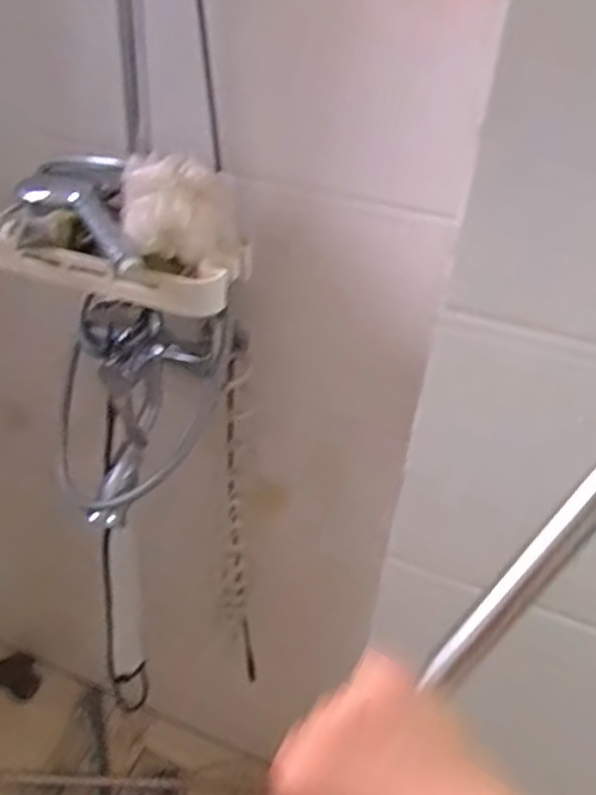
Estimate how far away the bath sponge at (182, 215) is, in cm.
72.2
